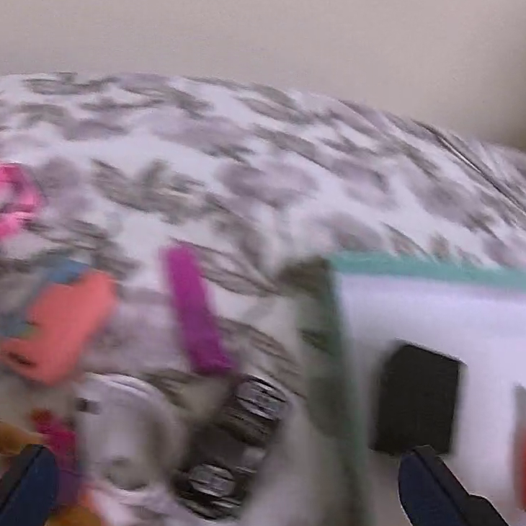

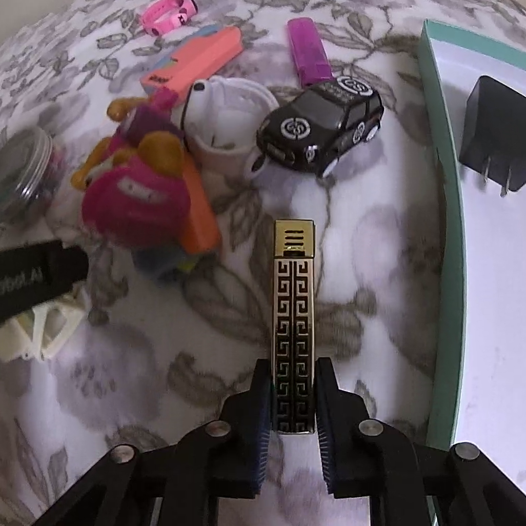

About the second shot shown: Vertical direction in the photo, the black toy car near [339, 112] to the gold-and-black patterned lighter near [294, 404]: down.
